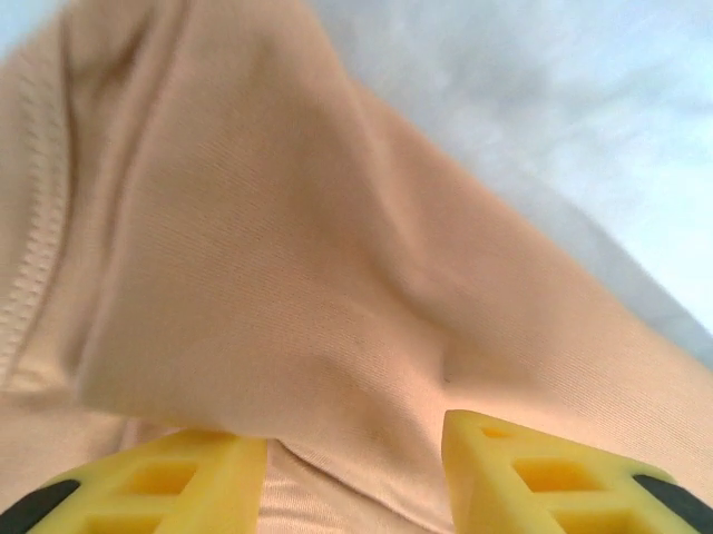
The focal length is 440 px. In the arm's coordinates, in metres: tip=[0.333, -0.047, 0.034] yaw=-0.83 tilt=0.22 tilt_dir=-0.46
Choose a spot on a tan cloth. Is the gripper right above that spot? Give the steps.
Tan cloth: pixel (241, 250)
Spot straight below the gripper: (351, 424)
Offset right in the picture ≈ -0.019 m
Offset up in the picture ≈ 0.040 m
Picture right, in the arm's axes = (cos(yaw), sin(yaw)) = (cos(-0.83), sin(-0.83)) = (0.675, -0.738)
Picture up, in the arm's axes = (-sin(yaw), cos(yaw)) = (0.738, 0.675)
Move = offset right × picture right + offset up × picture up = -0.019 × (0.675, -0.738) + 0.040 × (0.738, 0.675) = (0.017, 0.041) m
Target = tip + move = (0.333, -0.047) + (0.017, 0.041) = (0.350, -0.006) m
Length of the move = √(0.017² + 0.041²) = 0.044 m
Lined up (within 0.02 m)? 0.044 ≥ 0.02, so no
